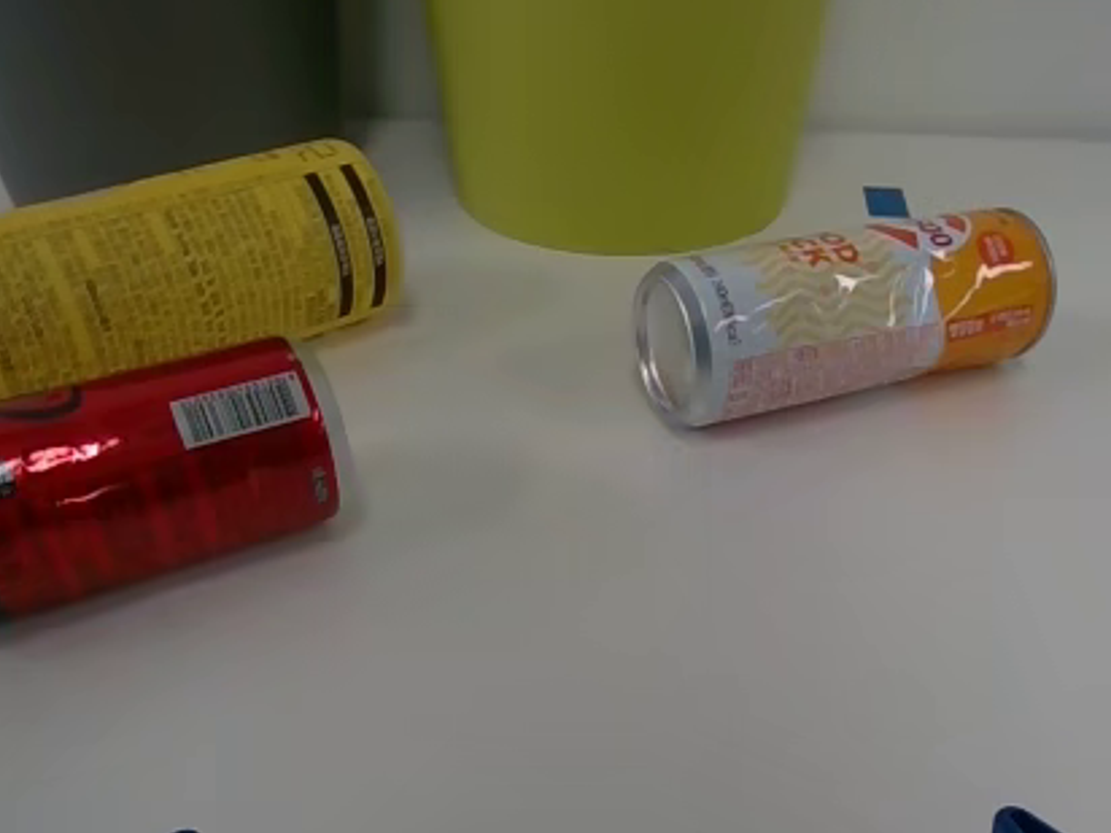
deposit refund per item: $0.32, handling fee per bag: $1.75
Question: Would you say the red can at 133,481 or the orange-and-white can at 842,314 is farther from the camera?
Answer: The orange-and-white can.

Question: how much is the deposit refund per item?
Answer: the deposit refund is $0.32 per item.

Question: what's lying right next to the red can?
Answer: a yellow cylinder with small print

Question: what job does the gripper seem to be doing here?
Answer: maybe picking up or sorting items

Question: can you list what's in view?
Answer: there's a red can, a yellow printed cylinder, an orange-and-white can, a yellow-green bin-like container, a dark grey object and a small blue piece on a white surface.

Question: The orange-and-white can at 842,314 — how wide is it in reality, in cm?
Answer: Approximately 5.0 cm.

